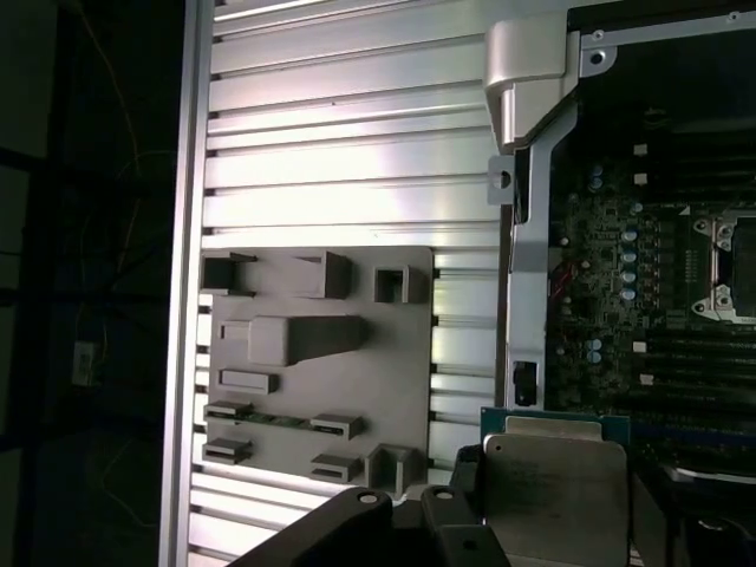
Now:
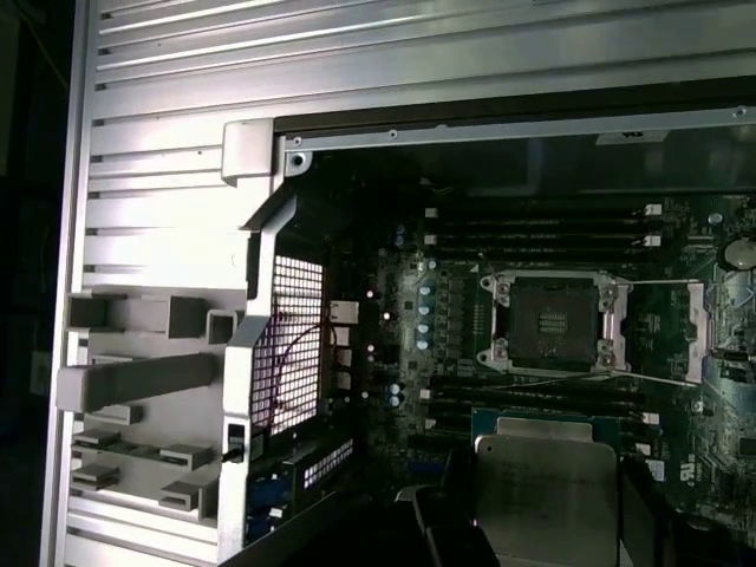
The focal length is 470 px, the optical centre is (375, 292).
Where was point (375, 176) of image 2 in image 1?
[611, 100]
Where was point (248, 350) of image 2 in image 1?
[542, 275]
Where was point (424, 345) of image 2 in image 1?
[631, 295]
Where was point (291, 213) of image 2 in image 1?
[571, 124]
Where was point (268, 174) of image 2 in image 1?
[559, 75]
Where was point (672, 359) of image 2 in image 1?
out of view
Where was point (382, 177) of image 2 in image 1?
[614, 103]
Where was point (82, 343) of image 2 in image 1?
[202, 310]
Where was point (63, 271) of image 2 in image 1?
[180, 233]
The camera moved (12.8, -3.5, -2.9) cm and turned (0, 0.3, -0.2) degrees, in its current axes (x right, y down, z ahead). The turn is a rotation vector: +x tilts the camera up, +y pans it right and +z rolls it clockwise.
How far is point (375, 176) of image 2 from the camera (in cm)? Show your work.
Match in image 1: (611, 100)
Lens distortion: small
Corrected for the turn = (611, 100) rotated by (0, -0.3, 0.2) degrees = (609, 101)
Disparity in x = 609 − 375 = 234 px
Pixels from centre = 609 − 375 = 234 px
Depth = (focal length × move right − pixels from centre × move ahead) / disparity = (470 × 12.8 − 234 × (-2.9)) / 234 = (6016 − (-678.6)) / 234 = 6694.6 / 234 = 28.6 cm
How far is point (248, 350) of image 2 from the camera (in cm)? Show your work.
Match in image 1: (542, 275)
Lens distortion: small
Corrected for the turn = (542, 275) rotated by (0, -0.3, 0.2) degrees = (539, 276)
Disparity in x = 539 − 248 = 291 px
Pixels from centre = 539 − 375 = 164 px
Depth = (focal length × move right − pixels from centre × move ahead) / disparity = (470 × 12.8 − 164 × (-2.9)) / 291 = (6016 − (-475.6)) / 291 = 6491.6 / 291 = 22.3 cm
